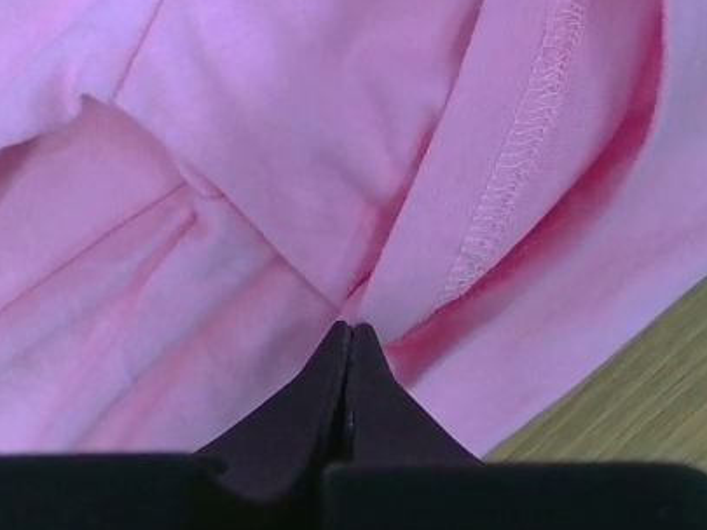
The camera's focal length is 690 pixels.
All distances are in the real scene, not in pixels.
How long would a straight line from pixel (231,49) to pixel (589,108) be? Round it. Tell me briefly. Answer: 3 inches
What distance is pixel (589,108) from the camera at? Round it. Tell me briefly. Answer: Depth: 6 inches.
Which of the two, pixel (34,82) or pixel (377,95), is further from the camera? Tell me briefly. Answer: The more distant is pixel (377,95).
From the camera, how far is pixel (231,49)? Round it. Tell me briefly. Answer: It's 5 inches away.
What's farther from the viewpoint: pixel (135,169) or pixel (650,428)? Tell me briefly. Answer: Pixel (650,428) lies farther out.
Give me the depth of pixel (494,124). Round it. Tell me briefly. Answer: It's about 6 inches away.
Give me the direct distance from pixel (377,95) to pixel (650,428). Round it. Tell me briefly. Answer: Straight line: 5 inches.
